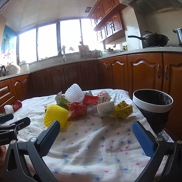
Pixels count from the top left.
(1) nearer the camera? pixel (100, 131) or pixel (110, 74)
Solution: pixel (100, 131)
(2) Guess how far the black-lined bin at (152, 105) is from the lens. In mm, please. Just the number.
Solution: 238
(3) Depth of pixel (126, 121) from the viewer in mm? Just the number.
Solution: 233
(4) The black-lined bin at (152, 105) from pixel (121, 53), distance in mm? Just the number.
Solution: 845
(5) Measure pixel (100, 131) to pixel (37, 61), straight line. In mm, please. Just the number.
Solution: 2406
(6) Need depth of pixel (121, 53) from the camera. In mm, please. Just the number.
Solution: 907
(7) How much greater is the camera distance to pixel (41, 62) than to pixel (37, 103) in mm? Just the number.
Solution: 1398
